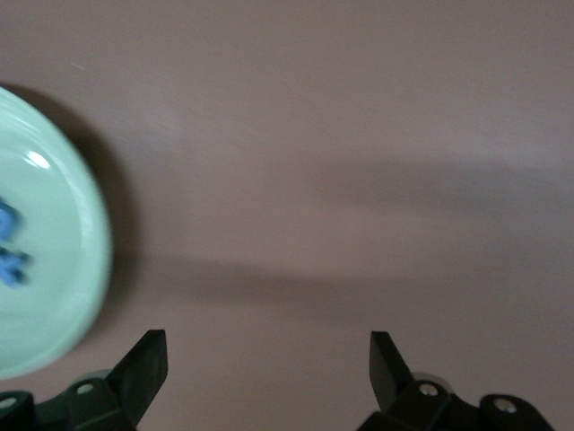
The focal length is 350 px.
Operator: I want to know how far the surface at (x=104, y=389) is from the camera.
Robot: approximately 10.4 cm
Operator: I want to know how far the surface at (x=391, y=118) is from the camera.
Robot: approximately 21.7 cm
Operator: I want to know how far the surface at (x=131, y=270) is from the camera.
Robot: approximately 24.0 cm
